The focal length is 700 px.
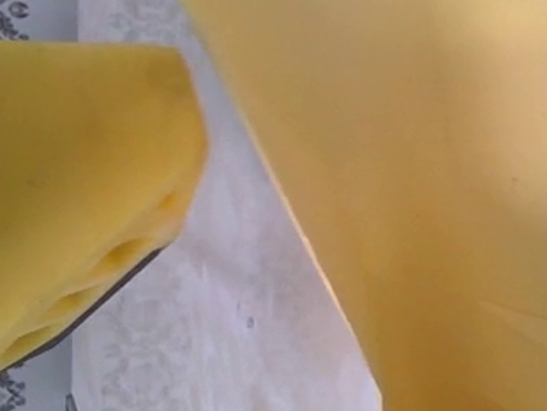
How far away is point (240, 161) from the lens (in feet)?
0.643

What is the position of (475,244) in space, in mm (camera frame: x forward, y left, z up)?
(97, -29, -6)

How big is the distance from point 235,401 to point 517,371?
12.2 centimetres

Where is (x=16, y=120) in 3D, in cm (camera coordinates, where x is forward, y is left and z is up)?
(9.3, 3.2, 1.1)

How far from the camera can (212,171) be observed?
22.2cm

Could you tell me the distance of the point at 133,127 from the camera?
0.287 ft

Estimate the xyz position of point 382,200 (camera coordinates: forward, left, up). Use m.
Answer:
(0.117, -0.019, 0.001)

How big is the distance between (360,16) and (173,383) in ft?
0.597

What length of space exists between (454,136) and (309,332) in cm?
6.6

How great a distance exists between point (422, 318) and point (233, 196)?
10.1 centimetres

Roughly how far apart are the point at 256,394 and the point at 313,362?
0.037m

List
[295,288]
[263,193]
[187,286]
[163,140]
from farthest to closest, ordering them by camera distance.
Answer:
[187,286]
[263,193]
[295,288]
[163,140]

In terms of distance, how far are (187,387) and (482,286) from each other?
169mm

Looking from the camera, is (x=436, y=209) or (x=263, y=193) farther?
(x=263, y=193)

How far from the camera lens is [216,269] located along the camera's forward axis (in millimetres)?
217

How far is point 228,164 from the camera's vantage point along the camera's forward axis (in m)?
0.206

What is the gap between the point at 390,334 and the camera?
11.5cm

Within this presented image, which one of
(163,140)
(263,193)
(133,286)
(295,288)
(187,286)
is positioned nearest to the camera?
(163,140)

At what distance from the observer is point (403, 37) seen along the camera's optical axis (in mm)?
112

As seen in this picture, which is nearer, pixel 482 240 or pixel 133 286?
pixel 482 240

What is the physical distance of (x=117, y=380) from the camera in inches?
15.04

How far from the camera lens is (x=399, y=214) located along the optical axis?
0.371ft
